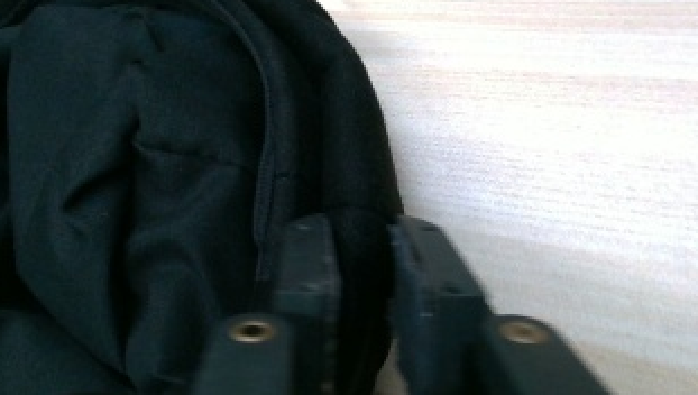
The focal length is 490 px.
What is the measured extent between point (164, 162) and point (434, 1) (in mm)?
120

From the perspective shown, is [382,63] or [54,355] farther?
[382,63]

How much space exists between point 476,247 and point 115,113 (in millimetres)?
108

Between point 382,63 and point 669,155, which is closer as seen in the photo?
point 669,155

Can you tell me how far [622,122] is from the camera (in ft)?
0.486

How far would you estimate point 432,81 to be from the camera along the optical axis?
0.566 ft

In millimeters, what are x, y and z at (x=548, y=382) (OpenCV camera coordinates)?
(25, 23, 61)

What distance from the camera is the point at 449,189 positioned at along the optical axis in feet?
0.509

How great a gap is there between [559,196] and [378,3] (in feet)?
0.335

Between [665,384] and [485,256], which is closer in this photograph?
[665,384]

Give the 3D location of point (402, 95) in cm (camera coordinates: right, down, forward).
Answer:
(1.8, -3.5, 17.4)

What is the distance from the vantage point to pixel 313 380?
0.074 m

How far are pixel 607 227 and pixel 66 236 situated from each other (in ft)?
0.483

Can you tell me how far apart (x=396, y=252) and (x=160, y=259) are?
2.38 inches

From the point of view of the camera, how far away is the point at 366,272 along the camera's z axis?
0.097 metres

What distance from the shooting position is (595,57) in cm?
15.9

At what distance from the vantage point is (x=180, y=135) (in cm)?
12.0

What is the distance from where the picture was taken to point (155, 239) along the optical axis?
0.384 ft

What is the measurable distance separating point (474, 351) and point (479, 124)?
101 mm

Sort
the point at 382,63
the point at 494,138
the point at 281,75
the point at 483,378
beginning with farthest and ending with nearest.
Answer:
1. the point at 382,63
2. the point at 494,138
3. the point at 281,75
4. the point at 483,378

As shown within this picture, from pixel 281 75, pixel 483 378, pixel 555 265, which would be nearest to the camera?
pixel 483 378

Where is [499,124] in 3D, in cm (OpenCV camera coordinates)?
(4.7, -2.3, 15.9)

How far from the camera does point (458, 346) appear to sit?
0.246ft
